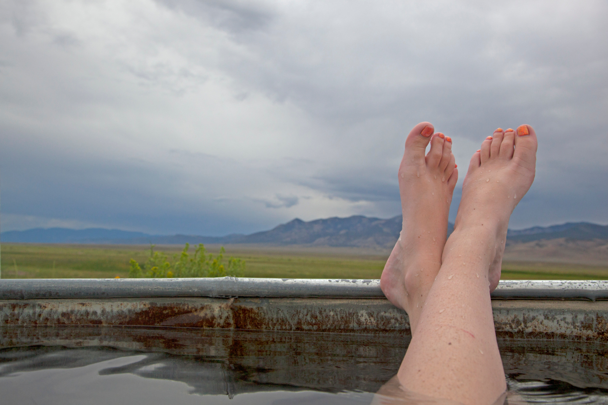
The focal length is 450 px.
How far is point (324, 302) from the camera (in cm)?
143.6
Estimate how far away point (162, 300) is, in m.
1.45
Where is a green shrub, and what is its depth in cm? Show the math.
Position in the image: (187, 265)
Endpoints: (131, 266), (244, 264)
Apparent span = √((244 - 131)² + (266 - 264)²) = 113 px
Physical span ≈ 80.0 cm
Depth = focal length · physical span / apparent span = 450 · 80.0 / 113 = 318.6 cm
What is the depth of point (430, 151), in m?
1.78
